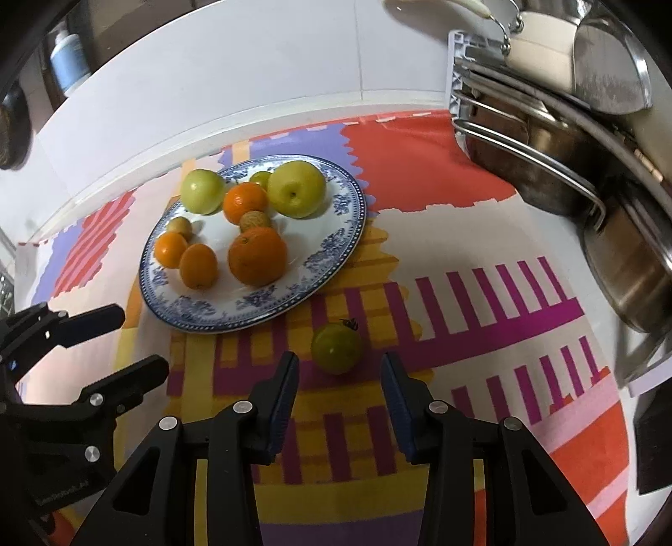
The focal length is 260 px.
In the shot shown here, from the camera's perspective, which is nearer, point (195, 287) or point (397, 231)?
point (195, 287)

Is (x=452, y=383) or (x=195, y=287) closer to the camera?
(x=452, y=383)

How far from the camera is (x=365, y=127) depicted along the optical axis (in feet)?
0.991

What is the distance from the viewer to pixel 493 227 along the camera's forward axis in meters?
0.197

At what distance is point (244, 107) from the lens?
279 mm

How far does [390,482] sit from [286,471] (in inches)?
2.19

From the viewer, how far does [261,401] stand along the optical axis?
8.1 cm

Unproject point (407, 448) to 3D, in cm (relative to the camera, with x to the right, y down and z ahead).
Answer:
(2.2, 5.1, 6.9)

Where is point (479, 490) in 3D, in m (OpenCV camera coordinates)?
(0.077, 0.111, 0.094)

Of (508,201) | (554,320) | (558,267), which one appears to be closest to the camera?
(554,320)

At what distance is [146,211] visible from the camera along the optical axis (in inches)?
10.80

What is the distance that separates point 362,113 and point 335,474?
0.390 metres

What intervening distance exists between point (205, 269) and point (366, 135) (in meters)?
0.262

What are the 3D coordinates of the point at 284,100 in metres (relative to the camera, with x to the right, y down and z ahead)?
(-0.076, -0.260, 0.282)

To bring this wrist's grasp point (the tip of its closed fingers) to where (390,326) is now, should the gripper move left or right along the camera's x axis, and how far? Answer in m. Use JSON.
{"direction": "right", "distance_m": 0.030}

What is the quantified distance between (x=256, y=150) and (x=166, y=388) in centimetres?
30.3

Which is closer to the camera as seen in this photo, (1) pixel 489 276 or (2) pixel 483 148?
(1) pixel 489 276

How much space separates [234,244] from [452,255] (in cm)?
15.8

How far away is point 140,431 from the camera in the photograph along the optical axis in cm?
12.3

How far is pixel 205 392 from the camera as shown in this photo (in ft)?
0.462

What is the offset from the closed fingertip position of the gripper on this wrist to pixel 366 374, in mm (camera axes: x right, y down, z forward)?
(14, 12, 13)

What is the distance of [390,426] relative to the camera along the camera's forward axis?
123 mm

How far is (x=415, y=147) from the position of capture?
0.276m

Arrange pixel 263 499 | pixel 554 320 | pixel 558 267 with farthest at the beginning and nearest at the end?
pixel 558 267 > pixel 554 320 > pixel 263 499

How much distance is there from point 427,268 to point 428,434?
131 mm

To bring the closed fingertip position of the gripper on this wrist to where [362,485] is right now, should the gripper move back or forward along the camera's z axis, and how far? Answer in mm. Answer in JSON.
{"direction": "back", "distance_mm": 23}

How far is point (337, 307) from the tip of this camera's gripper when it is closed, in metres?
0.046
